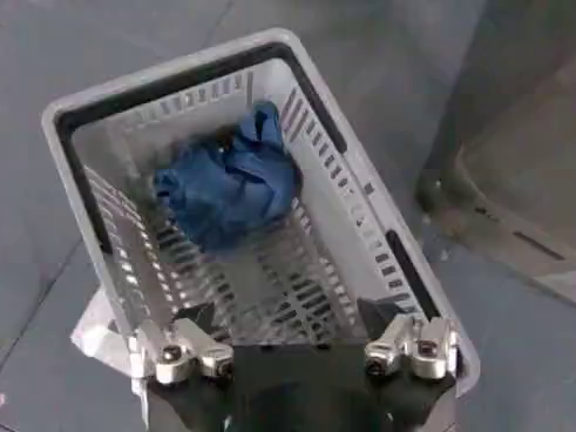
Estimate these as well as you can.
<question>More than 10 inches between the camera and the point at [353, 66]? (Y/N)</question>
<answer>Y.</answer>
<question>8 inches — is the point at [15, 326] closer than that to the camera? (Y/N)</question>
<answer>N.</answer>
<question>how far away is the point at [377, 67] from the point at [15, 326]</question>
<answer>21.7 inches.</answer>
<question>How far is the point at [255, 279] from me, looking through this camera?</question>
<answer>16.8 inches.</answer>
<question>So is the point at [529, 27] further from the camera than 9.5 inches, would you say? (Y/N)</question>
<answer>Y.</answer>
